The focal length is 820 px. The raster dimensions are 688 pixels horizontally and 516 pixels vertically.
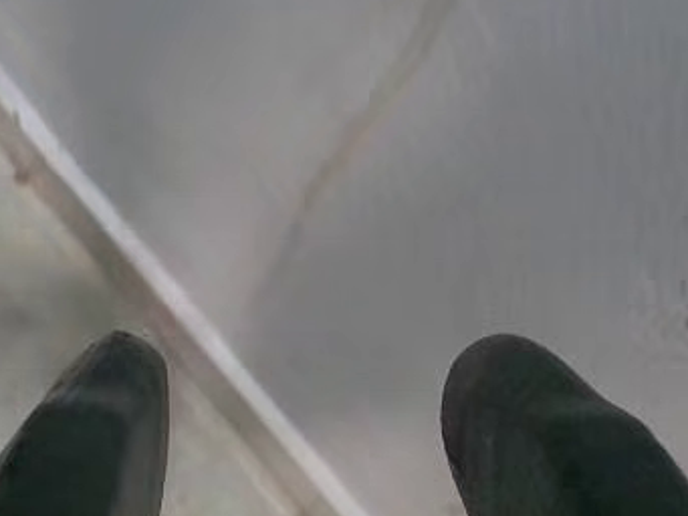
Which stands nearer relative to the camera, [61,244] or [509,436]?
[509,436]

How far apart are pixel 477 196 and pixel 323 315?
0.167 m

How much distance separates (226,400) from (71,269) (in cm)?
17.9

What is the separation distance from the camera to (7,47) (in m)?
0.579

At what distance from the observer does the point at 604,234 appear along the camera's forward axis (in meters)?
0.279

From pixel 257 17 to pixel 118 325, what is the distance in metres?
0.405

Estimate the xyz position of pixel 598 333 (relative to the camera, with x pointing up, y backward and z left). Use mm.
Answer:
(-28, -308, -91)

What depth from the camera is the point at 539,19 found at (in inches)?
9.78

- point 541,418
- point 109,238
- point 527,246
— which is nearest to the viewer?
point 541,418

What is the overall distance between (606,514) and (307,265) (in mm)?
373

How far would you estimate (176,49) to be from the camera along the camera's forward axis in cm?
40.0

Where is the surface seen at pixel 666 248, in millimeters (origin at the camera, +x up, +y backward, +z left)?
(2, -265, -98)

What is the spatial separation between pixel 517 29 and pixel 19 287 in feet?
1.749

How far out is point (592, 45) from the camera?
24.1cm

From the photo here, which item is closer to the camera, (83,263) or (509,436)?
(509,436)

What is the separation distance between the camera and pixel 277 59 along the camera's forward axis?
347 millimetres

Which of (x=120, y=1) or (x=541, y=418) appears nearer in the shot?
(x=541, y=418)

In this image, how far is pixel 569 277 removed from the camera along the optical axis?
302mm

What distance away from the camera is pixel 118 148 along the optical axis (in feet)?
1.753

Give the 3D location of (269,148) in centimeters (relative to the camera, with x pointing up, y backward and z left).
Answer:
(5.2, -39.4, 3.7)

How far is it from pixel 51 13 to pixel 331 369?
0.894 ft

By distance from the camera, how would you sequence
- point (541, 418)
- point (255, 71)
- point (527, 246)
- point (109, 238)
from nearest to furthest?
point (541, 418) < point (527, 246) < point (255, 71) < point (109, 238)

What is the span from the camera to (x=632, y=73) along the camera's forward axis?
0.781 ft
